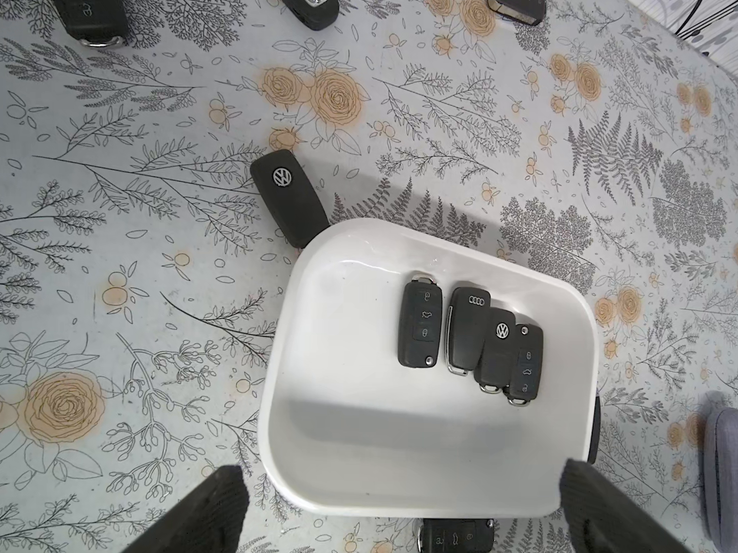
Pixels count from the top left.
Operator: With a tolerance of 0.033 metres, is the gripper pointed at the black car key at pixel (x=420, y=316)? Return JSON.
Robot: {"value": false}
Operator: The badged fob at pixel (x=282, y=182): how do the jaws need to move on all three axes to get there? [metres] Return JSON. Use signs: + is right and down and forward.
Robot: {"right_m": -0.080, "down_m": -0.040, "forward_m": 0.181}
Operator: how far in front of the tool tip is the black car key at pixel (x=420, y=316), along the approach
[metres] Return JSON.
Robot: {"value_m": 0.167}
